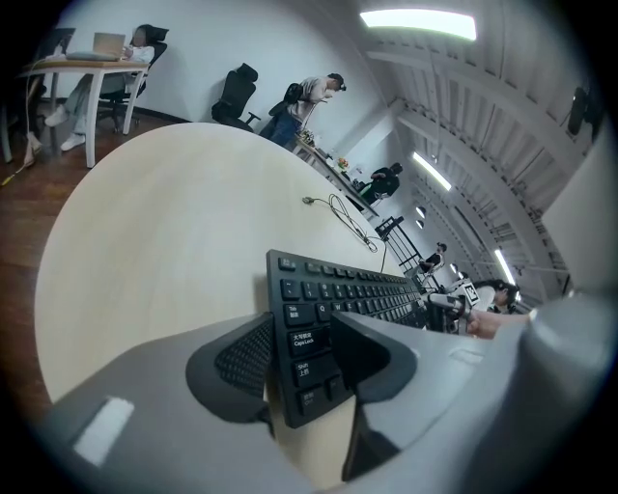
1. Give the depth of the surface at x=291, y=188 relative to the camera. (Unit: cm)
29.1 cm.
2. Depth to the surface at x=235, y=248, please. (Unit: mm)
119 mm.
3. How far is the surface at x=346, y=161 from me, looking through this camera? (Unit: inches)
58.2 in.
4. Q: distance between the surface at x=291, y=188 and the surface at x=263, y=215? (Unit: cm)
14.5 cm.
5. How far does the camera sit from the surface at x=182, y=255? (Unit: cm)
8.3 cm.
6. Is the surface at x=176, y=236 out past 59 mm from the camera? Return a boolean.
True
